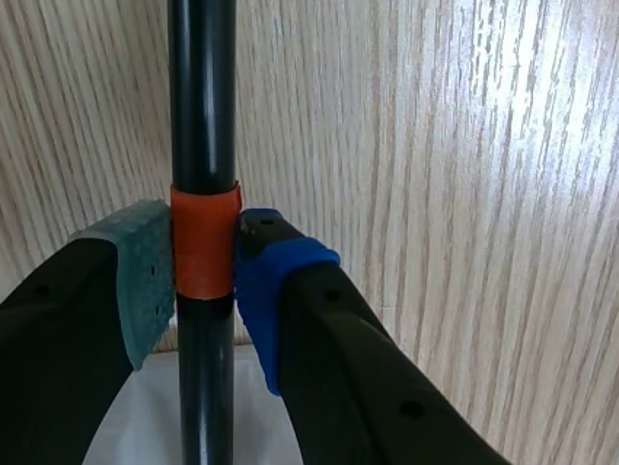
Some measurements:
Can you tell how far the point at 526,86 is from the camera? Looking through the camera, the point at 526,86 is about 127mm away.
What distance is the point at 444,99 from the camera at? The camera sees the point at 444,99 at a depth of 127mm.
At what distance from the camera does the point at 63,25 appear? Seen from the camera, the point at 63,25 lies at a depth of 108mm.
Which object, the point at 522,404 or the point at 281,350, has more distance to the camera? Comparing the point at 522,404 with the point at 281,350, the object at greater depth is the point at 522,404.
